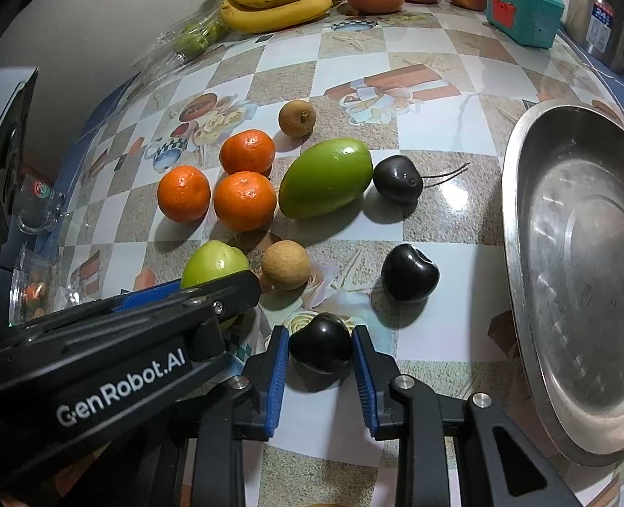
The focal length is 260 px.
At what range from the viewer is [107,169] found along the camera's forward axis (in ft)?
0.908

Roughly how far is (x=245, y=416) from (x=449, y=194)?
0.146 m

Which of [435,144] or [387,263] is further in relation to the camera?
[435,144]

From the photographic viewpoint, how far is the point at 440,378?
0.109 metres

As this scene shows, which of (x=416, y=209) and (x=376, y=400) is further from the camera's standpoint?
(x=416, y=209)

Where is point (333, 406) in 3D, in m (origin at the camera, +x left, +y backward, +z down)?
(-0.011, -0.119, 0.079)

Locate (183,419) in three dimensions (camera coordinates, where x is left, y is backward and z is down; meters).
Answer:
(0.039, -0.060, 0.049)

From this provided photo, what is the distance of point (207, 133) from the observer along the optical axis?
21.3 cm

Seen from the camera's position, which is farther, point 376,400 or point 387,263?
point 387,263

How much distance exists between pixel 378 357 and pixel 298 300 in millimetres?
61

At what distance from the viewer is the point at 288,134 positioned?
0.556ft

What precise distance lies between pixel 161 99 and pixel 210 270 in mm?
321

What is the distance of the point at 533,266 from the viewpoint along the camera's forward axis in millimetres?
106

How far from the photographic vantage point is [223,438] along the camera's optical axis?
0.166 ft

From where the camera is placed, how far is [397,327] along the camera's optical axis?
4.85 inches

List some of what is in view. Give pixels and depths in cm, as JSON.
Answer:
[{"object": "small dark cherry-like fruit", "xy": [320, 349], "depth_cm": 10.9}, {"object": "wide steel bowl", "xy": [528, 238], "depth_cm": 10.9}]

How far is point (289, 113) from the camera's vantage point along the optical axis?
0.516 feet

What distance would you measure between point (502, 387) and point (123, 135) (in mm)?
498
